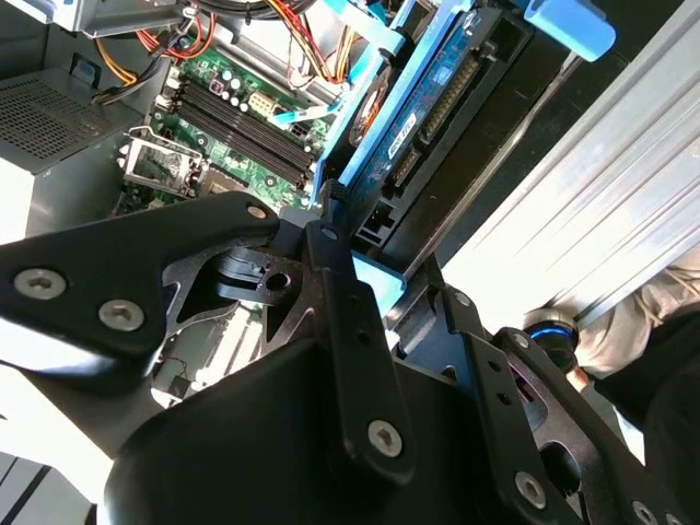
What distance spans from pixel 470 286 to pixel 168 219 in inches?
17.22

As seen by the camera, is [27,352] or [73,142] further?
[73,142]

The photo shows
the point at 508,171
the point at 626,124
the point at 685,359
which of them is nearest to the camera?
the point at 508,171

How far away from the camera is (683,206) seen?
1.340 ft

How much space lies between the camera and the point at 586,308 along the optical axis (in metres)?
0.488

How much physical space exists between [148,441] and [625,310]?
0.807 meters

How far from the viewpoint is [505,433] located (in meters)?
0.078

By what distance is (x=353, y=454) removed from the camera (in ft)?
0.198

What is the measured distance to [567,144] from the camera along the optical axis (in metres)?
0.395

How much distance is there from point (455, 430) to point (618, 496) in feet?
0.108

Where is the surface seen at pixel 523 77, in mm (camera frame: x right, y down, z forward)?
(48, -50, 117)

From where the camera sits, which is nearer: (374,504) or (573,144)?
(374,504)

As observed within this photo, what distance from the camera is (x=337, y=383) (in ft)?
0.229

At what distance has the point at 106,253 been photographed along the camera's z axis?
76mm

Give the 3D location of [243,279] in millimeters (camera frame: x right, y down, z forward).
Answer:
(-27, 5, 112)

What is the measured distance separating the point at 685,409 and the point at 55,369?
0.812 m

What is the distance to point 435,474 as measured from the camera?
2.83 inches

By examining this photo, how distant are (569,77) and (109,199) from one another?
1.385ft

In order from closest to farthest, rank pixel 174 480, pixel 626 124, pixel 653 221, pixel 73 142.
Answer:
pixel 174 480 < pixel 73 142 < pixel 626 124 < pixel 653 221

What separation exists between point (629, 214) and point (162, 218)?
1.503 ft

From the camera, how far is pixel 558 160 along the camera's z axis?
404 millimetres

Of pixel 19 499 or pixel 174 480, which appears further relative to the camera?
pixel 19 499

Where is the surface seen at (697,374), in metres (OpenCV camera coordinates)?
(0.522, 0.171, 0.640)
